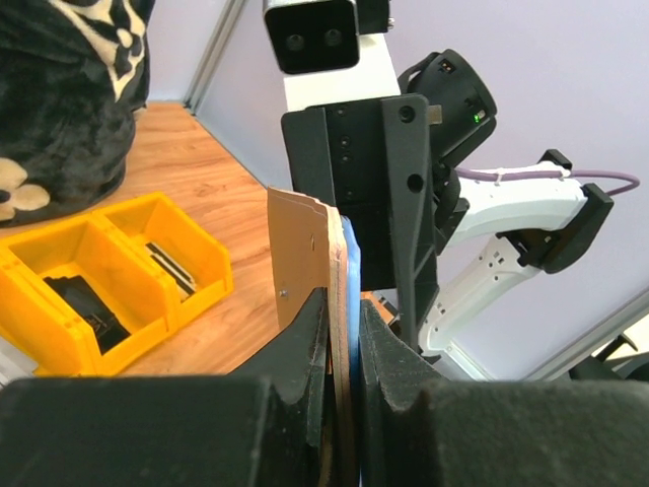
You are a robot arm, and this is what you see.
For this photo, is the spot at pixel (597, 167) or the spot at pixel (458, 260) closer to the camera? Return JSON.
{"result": "spot at pixel (597, 167)"}
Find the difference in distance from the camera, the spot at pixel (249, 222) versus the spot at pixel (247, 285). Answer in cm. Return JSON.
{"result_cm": 12.5}
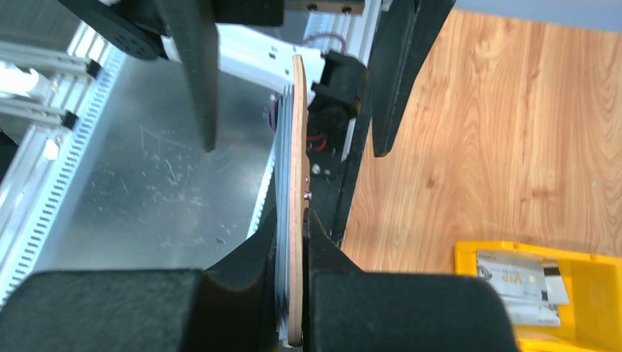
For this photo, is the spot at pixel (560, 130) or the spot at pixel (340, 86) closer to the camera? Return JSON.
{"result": "spot at pixel (340, 86)"}
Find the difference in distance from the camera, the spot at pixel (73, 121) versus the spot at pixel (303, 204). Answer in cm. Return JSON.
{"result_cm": 47.2}
